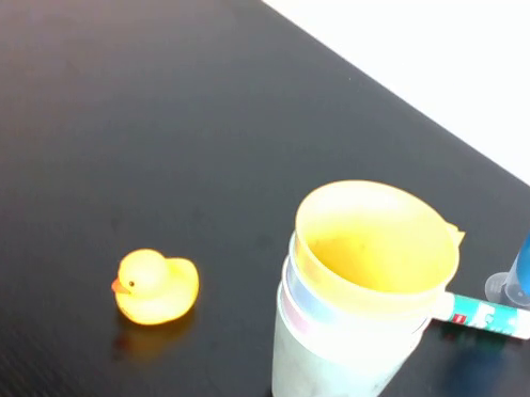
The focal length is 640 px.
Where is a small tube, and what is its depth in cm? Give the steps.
Location: (485, 315)
Edges: (482, 329), (488, 302)
Apparent size = sqrt((488 - 482)**2 + (329 - 302)**2) = 28 px
Real size ~ 1.9 cm
Distance = focal length * real size / apparent size = 640 * 1.9 / 28 = 43.4 cm
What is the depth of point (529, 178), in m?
0.607
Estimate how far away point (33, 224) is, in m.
0.422
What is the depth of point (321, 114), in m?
0.587
